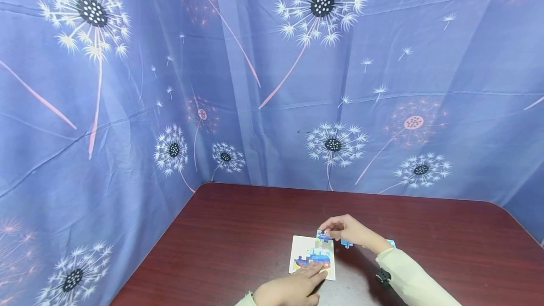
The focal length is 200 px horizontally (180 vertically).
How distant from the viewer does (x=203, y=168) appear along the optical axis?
803 mm

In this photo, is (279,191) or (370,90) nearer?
(370,90)

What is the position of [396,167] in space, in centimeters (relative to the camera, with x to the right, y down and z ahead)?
(38.3, 4.9, 61.0)

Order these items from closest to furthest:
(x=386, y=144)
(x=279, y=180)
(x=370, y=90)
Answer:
1. (x=370, y=90)
2. (x=386, y=144)
3. (x=279, y=180)

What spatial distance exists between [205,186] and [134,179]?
0.362 metres

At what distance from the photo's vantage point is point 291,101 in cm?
54.3

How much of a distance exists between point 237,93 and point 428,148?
0.550 meters

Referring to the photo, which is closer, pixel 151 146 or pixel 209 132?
pixel 151 146

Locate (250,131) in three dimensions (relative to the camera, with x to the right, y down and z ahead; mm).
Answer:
(-59, -73, 627)

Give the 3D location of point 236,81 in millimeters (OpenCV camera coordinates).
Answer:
(-86, -210, 539)

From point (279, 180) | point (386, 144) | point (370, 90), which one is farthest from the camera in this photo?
point (279, 180)

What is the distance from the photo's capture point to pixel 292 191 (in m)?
0.762

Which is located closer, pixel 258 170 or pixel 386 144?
pixel 386 144

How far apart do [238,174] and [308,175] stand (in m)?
0.260

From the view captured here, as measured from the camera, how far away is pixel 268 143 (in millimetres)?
645

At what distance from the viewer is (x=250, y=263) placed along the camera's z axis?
0.523 meters

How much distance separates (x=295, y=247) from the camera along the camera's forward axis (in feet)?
1.808

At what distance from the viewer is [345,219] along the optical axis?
1.624ft

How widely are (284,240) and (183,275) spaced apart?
0.900 feet

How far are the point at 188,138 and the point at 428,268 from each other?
2.559 ft

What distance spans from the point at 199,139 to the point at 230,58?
35.6 centimetres

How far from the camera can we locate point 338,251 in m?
0.532

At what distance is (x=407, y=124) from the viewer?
0.530m
